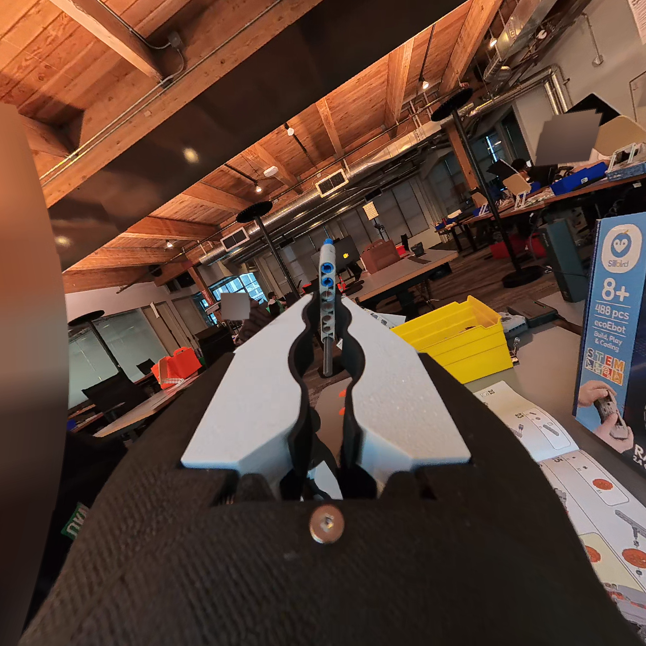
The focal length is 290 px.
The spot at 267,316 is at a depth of 3.65 m.
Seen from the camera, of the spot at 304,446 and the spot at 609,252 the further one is the spot at 609,252.
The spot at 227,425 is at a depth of 0.07 m.
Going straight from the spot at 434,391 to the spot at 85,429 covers 4.61 m.
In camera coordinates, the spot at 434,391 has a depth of 0.08 m.
